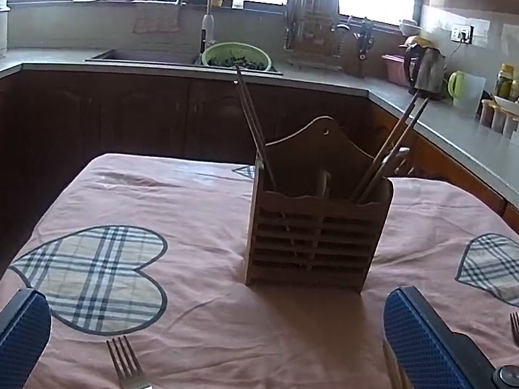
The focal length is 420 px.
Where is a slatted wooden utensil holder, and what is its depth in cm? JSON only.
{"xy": [304, 238], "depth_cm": 46.4}
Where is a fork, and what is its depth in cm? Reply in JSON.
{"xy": [135, 385], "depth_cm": 32.8}
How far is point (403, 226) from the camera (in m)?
0.65
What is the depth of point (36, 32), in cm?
195.7
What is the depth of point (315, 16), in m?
1.93
